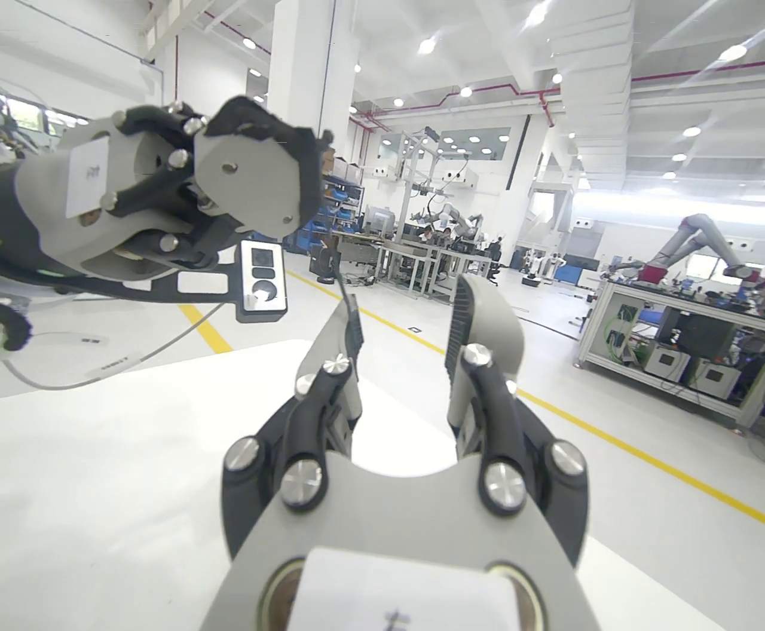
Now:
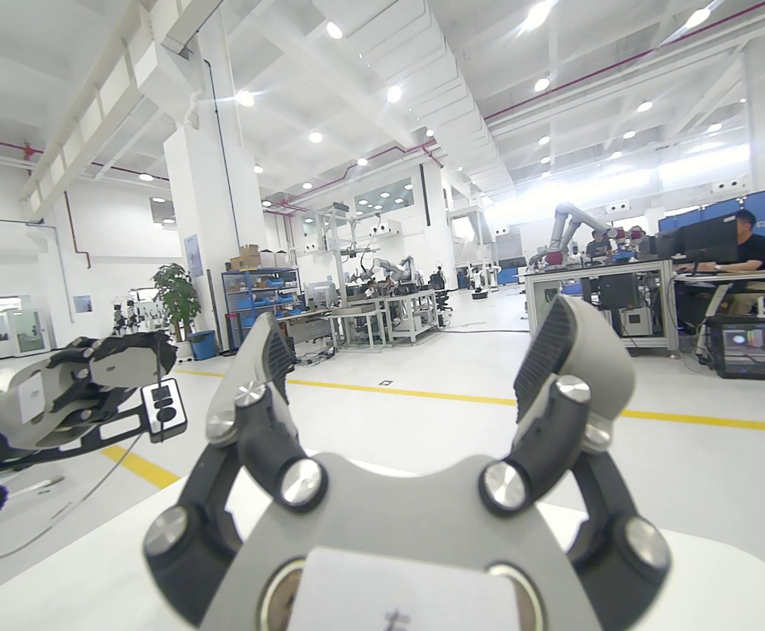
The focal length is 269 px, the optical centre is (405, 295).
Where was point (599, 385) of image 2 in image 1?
moved
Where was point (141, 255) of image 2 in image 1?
hidden
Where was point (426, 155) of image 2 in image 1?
[540, 105]
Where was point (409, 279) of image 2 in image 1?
[471, 239]
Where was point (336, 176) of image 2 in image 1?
[432, 101]
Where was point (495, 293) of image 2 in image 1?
[547, 286]
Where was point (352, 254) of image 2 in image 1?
[423, 192]
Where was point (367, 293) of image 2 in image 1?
[422, 237]
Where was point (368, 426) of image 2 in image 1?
[388, 364]
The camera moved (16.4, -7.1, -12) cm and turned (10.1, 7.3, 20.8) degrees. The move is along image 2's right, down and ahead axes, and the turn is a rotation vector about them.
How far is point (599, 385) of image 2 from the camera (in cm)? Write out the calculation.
In image 1: it moved, so can't triangulate
Depth: about 7.0 cm
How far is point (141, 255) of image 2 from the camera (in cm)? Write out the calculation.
In image 1: hidden, so can't triangulate
Depth: about 596.4 cm
